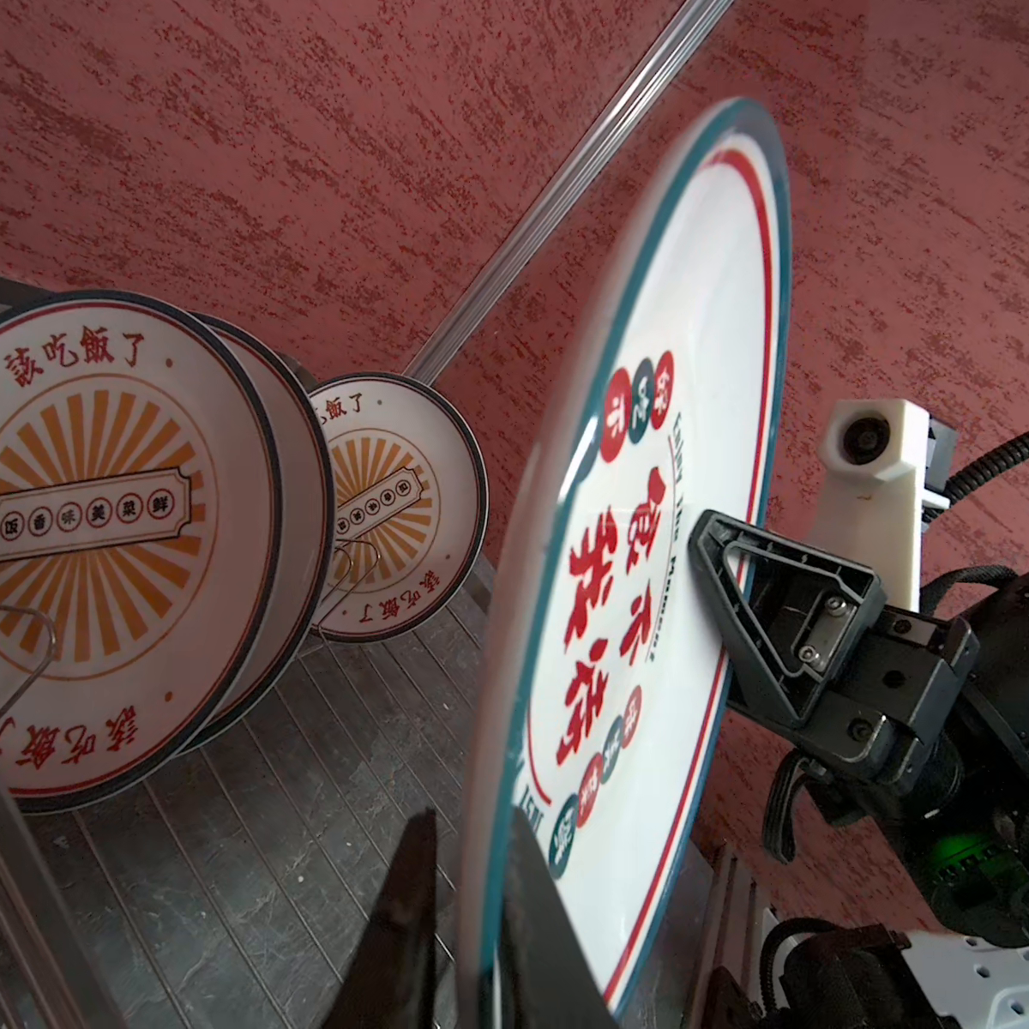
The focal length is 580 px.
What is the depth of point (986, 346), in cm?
60.1
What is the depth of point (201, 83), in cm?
47.2
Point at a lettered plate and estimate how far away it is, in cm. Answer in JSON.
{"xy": [408, 469], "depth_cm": 42.1}
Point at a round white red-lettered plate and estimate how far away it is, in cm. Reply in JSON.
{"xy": [93, 409], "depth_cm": 23.8}
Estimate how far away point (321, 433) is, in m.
0.248
